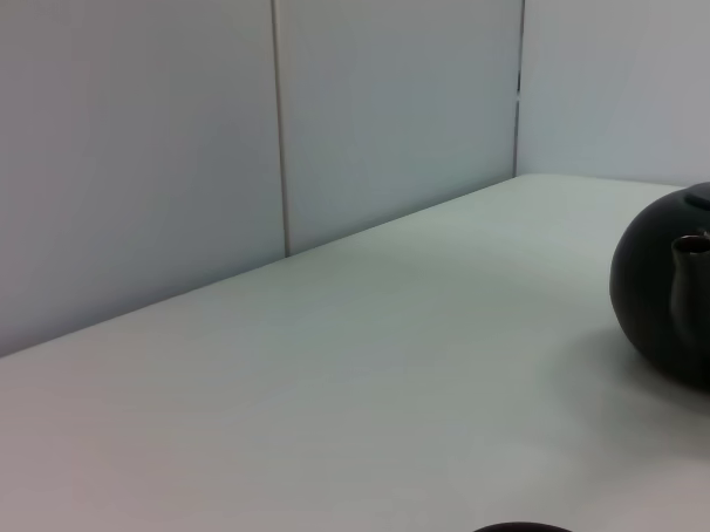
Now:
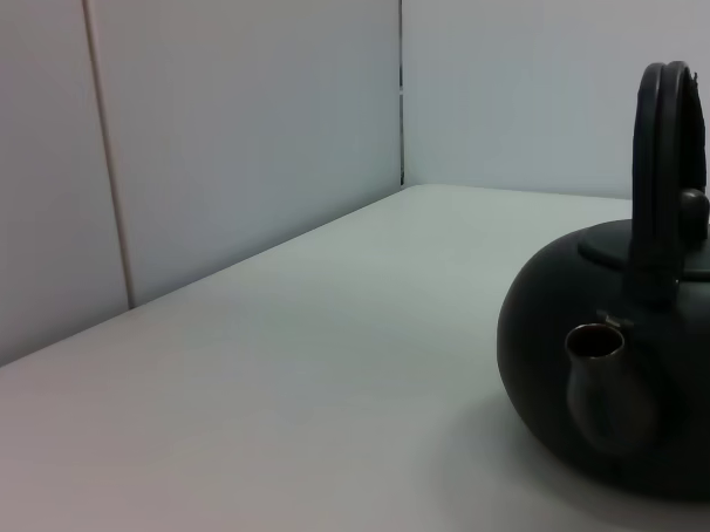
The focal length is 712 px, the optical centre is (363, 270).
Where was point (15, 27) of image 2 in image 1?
[225, 18]
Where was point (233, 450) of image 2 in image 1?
[388, 351]
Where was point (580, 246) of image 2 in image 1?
[686, 196]
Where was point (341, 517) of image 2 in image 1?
[478, 396]
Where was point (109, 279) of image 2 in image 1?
[274, 229]
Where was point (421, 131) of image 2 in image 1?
[536, 124]
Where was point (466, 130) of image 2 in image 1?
[580, 123]
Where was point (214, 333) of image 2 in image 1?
[360, 276]
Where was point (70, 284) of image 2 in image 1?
[247, 229]
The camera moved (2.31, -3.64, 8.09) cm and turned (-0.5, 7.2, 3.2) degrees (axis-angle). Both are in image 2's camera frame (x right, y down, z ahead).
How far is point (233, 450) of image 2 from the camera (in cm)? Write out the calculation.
Match in image 1: (388, 351)
Lens distortion: small
Corrected for the turn = (388, 351) rotated by (0.5, -7.2, -3.2) degrees = (303, 346)
Shift in y = 346 − 450 = -104 px
Pixels from centre = 346 − 270 = 76 px
Depth = (focal length × move down − pixels from centre × move ahead) ÷ shift = (712 × (-3.64) − 76 × 8.09) ÷ (-104) = (-2591.68 − 614.84) ÷ (-104) = -3206.52 ÷ (-104) = 30.8 cm
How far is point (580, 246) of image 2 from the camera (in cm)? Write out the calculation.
Match in image 1: (686, 196)
Lens distortion: small
Corrected for the turn = (686, 196) rotated by (0.5, -7.2, -3.2) degrees = (579, 179)
Shift in y = 179 − 246 = -67 px
Pixels from centre = 179 − 270 = -91 px
Depth = (focal length × move down − pixels from centre × move ahead) ÷ shift = (712 × (-3.64) − (-91) × 8.09) ÷ (-67) = (-2591.68 − (-736.19)) ÷ (-67) = -1855.49 ÷ (-67) = 27.7 cm
